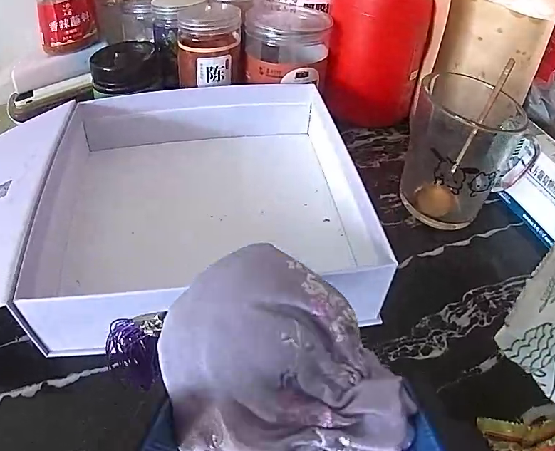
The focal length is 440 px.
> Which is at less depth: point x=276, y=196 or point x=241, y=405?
point x=241, y=405
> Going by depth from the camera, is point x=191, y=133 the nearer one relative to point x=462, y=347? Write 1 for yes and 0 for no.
0
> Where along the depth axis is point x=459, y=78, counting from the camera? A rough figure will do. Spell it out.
thirty-three centimetres
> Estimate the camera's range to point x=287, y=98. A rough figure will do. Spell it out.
forty centimetres
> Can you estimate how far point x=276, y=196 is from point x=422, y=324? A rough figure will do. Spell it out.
sixteen centimetres
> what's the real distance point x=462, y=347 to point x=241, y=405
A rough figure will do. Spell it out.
twenty-three centimetres
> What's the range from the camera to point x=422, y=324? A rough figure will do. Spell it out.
twenty-nine centimetres
